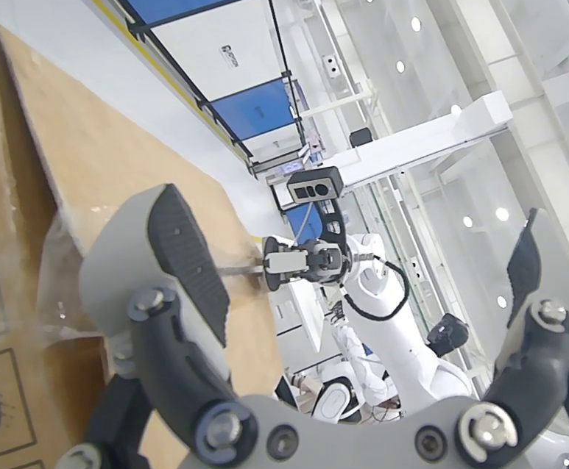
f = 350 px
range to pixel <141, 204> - 100 mm
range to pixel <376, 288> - 486 mm
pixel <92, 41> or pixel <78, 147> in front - Pixel <78, 147>
